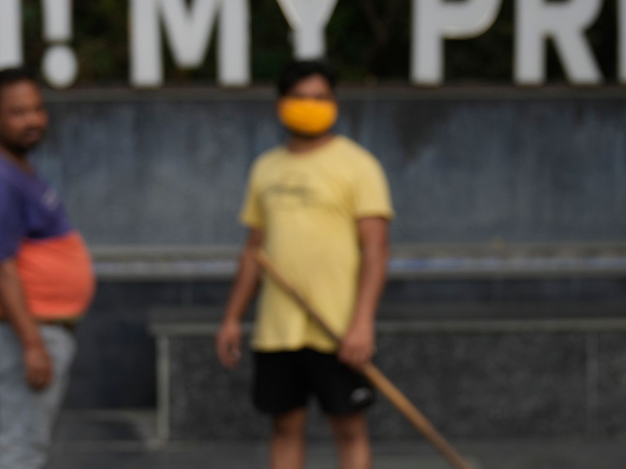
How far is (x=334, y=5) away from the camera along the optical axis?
33.1 ft

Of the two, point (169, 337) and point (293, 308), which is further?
point (169, 337)

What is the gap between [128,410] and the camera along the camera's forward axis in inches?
352

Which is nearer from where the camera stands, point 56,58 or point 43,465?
point 43,465

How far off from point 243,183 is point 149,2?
48.7 inches

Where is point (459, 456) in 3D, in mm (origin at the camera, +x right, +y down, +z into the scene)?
(728, 1099, 7592)

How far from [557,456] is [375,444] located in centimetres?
98

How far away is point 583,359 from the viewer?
8260mm

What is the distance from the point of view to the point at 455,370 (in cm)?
825

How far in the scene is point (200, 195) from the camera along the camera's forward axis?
30.7 ft

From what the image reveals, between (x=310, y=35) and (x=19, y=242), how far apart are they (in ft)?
14.5

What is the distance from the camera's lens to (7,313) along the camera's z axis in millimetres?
5384

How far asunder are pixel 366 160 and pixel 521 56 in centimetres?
393

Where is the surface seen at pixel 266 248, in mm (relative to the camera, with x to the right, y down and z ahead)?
(-174, 53, 5871)

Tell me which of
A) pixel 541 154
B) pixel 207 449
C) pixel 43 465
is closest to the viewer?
pixel 43 465

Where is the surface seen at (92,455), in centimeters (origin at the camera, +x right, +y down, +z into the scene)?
(-113, 114, 797)

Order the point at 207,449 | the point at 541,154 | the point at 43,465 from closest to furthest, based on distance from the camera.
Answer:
the point at 43,465, the point at 207,449, the point at 541,154

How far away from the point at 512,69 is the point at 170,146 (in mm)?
2766

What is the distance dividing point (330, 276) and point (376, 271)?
174mm

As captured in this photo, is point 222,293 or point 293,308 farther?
point 222,293

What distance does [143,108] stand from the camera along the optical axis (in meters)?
9.32

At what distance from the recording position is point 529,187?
9.49m

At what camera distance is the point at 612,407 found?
8.33 m
